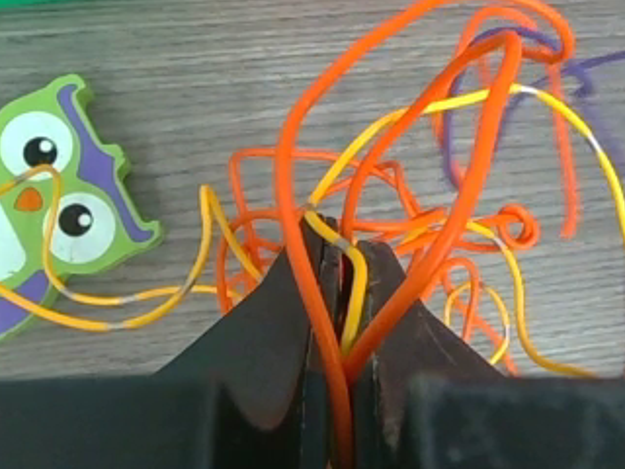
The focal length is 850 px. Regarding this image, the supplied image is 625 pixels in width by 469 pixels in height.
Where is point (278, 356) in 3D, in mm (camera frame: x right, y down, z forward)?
(-3, 13, 92)

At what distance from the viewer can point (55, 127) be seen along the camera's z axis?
0.21m

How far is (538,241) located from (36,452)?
8.92 inches

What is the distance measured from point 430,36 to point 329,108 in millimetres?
38

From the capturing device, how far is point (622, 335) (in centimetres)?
24.9

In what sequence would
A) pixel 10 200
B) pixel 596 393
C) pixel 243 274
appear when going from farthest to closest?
pixel 243 274 > pixel 10 200 > pixel 596 393

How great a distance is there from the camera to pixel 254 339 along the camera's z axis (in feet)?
0.32

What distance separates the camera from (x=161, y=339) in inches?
9.15

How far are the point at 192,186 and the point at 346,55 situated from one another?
0.185ft

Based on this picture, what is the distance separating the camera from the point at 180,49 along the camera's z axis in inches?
9.32

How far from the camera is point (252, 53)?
0.785 ft

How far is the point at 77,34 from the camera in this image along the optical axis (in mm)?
233

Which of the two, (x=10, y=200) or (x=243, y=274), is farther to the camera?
(x=243, y=274)

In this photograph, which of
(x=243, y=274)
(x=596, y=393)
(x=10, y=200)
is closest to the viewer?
(x=596, y=393)

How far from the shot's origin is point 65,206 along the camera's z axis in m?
0.21

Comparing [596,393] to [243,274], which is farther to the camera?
[243,274]

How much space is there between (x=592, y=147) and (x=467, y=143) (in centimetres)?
3.8

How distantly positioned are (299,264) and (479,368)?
0.04m

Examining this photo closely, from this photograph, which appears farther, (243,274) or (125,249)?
(243,274)

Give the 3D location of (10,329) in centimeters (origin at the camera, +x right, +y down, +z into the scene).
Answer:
(-7.2, 2.2, 21.1)

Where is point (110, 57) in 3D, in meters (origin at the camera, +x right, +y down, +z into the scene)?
(-0.056, -0.049, 0.234)

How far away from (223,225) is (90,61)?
0.192ft

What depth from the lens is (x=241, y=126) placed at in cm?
23.8
